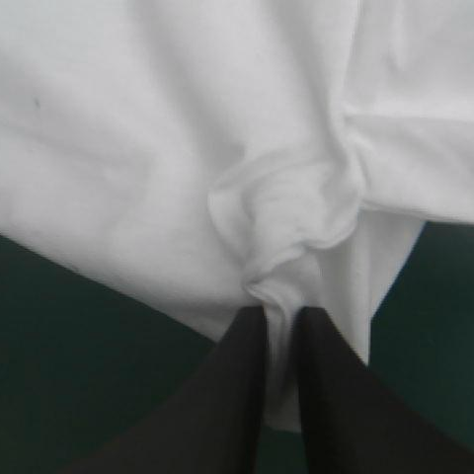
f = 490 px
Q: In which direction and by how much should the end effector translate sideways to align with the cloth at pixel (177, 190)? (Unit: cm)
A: 3.2 centimeters to the left
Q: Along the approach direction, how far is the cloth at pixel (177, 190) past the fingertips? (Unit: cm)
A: 4.0 centimeters
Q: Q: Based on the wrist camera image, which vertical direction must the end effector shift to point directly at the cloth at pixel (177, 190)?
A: up
